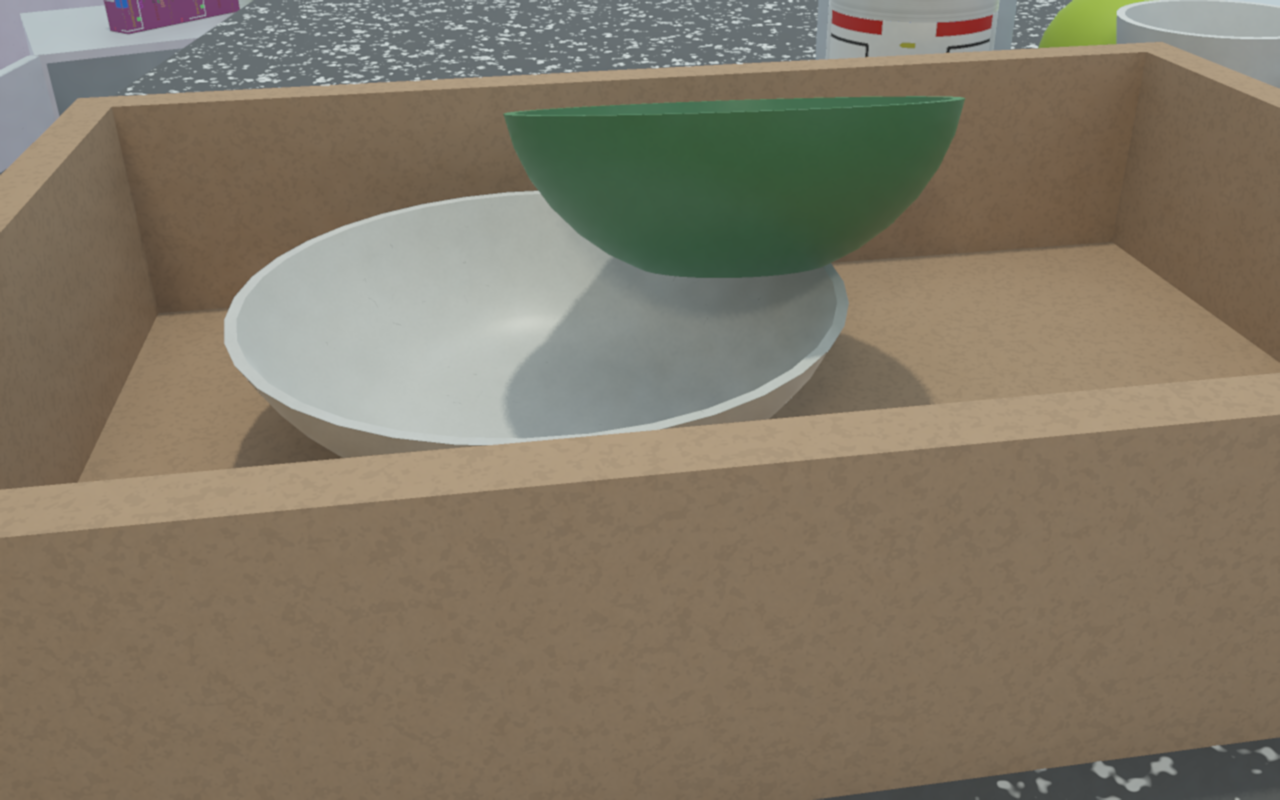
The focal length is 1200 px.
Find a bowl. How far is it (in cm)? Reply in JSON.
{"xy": [513, 334], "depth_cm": 38.0}
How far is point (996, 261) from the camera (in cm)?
44.5
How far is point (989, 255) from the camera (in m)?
0.45
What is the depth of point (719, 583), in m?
0.20
